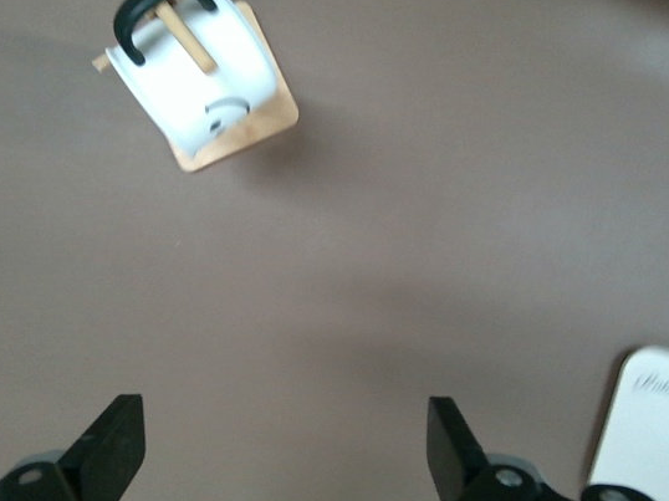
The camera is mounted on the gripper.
Lateral offset, tool tip to the cup seen at (190, 82), in cm? A rough figure will do. Number only. Count right as positive. -7
How far to go forward till I'm level with the cup seen at (190, 82), in cm? A rough figure will do. Number only. 16
How much should the hand move up or down, in its own frame, to line up with the cup seen at (190, 82), in cm? A rough figure will do. Number only. Positive means down. -15
